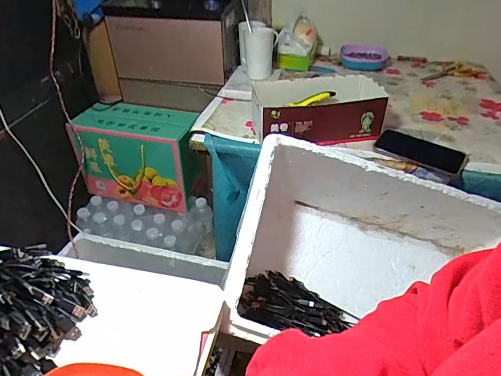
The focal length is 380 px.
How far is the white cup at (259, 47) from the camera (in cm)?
104.4
